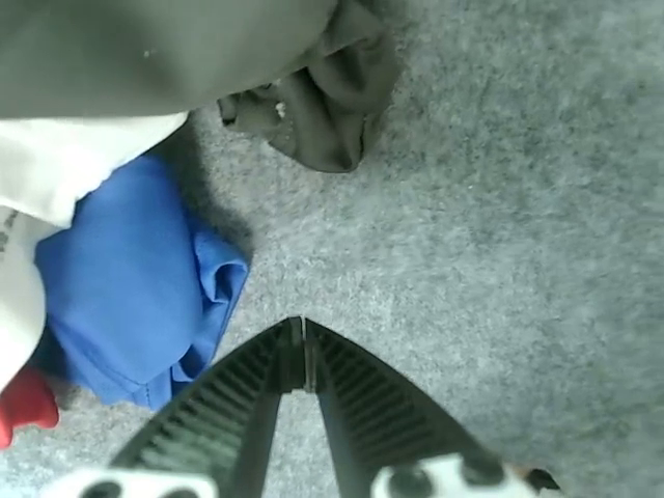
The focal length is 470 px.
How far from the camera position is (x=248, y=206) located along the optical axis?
180mm

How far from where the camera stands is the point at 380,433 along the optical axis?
88 millimetres

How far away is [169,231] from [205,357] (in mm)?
62

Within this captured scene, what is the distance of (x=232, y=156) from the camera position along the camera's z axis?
17.4 cm

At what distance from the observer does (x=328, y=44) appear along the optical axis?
13.3 centimetres

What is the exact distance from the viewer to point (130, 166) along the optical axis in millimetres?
144

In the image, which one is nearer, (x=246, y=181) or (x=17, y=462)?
(x=246, y=181)

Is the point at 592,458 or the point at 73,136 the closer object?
the point at 73,136

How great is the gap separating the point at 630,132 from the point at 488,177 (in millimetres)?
51

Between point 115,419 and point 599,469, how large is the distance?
215 mm

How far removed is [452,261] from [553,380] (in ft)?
0.221

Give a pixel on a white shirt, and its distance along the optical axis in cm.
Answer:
(74,166), 12.9 cm

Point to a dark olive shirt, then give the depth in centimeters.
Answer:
(322, 103), 15.1 centimeters

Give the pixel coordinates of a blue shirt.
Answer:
[135, 302]

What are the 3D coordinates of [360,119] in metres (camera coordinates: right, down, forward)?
(0.010, -0.042, 0.151)

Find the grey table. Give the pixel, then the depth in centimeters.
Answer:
[499,208], 17.7 centimeters

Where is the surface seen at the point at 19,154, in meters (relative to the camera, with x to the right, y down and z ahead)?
(-0.077, -0.024, 0.117)

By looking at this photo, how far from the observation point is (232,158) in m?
0.175

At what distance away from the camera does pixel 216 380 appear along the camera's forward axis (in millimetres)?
103

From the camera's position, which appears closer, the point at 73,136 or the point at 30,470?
the point at 73,136

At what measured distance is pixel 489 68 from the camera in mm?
164
